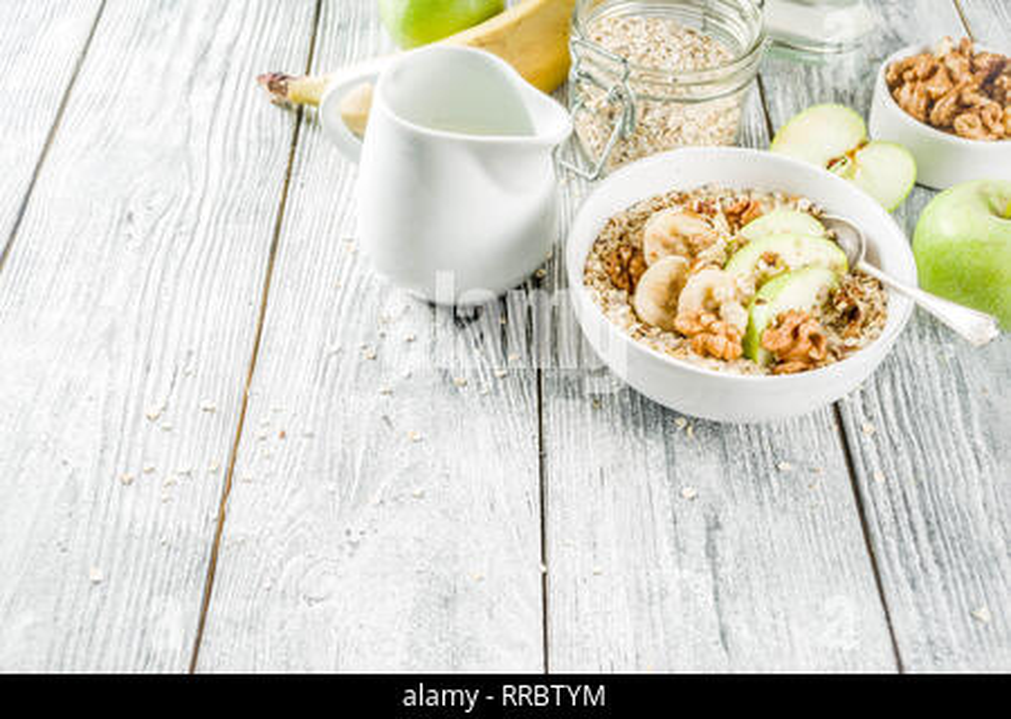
Please tell me the depth of the white ceramic pitcher at (452, 171) as seen from the camera. (Unit: cm) Return JSON. -> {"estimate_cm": 66}
The silver spoon at (920, 297) to the white bowl at (697, 378), how far in cm? Return JSON. -> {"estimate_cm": 11}
Camera distance of the spot at (61, 562) in cm? Return JSON. -> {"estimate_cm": 64}
How far does the silver spoon at (920, 297) lie from the point of view of this shot in cm? Return JSON. -> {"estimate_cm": 67}
Is it the case that the spot at (250, 243) is closer to the camera than the spot at (556, 490)? Return JSON. -> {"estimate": false}
